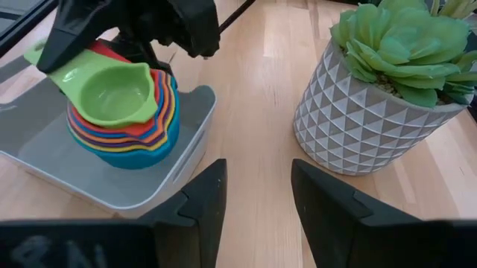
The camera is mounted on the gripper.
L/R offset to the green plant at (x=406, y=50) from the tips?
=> 11.6 cm to the right or so.
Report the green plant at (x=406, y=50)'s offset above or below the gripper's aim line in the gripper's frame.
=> The gripper should go 5.0 cm up.
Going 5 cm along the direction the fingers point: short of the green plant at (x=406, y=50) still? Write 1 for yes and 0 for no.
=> 1
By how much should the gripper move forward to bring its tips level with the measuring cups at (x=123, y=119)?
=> Roughly 5.9 cm ahead of the tips.
